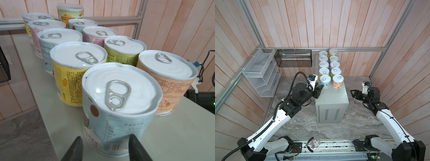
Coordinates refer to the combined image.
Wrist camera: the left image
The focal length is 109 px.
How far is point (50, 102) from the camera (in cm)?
15.8
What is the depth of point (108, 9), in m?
0.596
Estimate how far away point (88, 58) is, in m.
0.141
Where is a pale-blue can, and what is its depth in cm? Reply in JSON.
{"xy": [119, 97], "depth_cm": 8.9}
